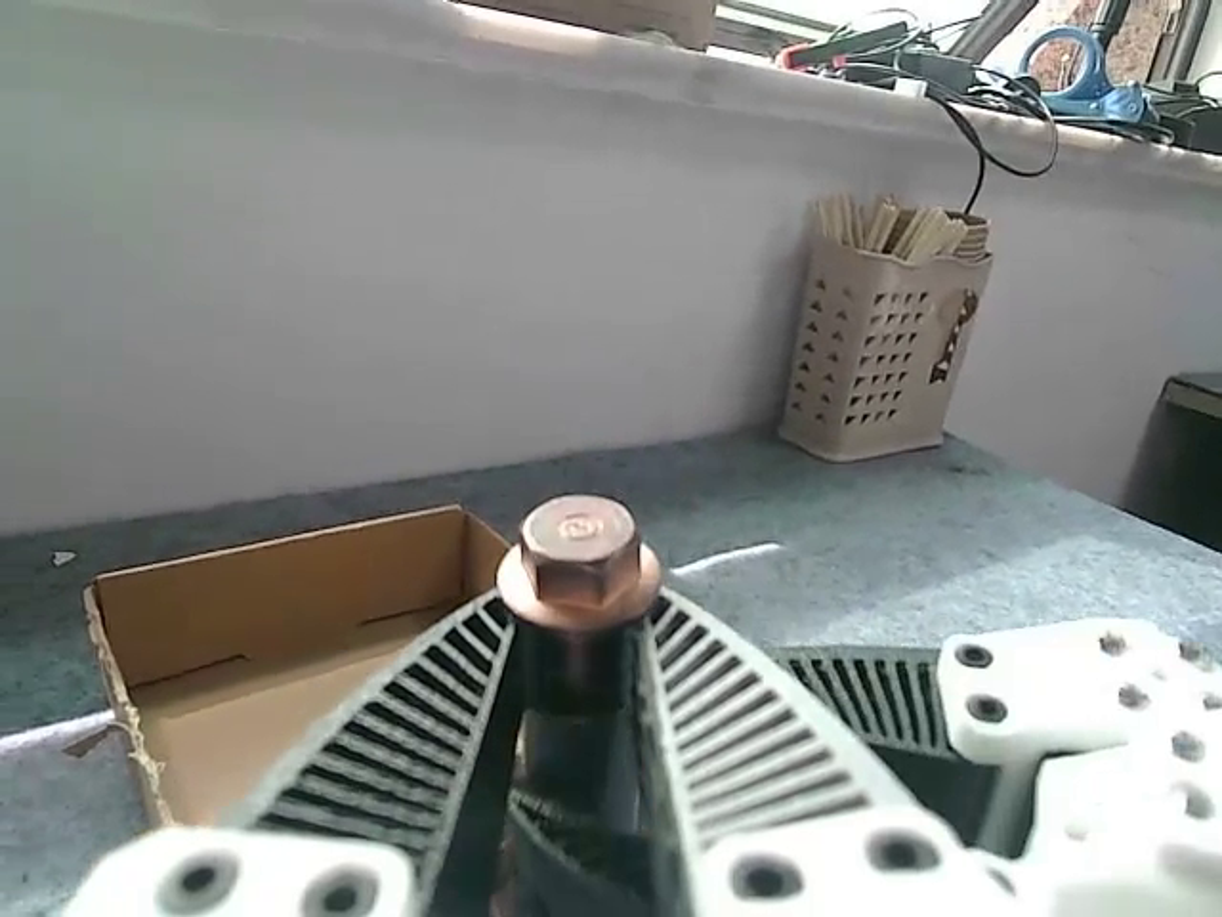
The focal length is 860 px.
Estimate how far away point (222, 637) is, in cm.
34.6
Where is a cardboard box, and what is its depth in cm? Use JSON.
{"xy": [231, 648], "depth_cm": 35.1}
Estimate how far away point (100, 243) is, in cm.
39.3
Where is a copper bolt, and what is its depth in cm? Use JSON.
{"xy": [579, 574], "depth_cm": 11.6}
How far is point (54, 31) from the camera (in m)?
0.348
